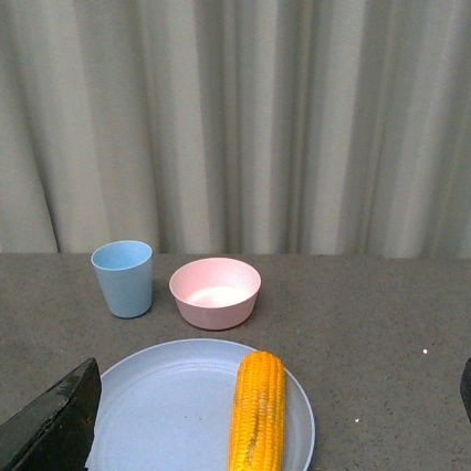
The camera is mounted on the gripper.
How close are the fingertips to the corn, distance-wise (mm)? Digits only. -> 286
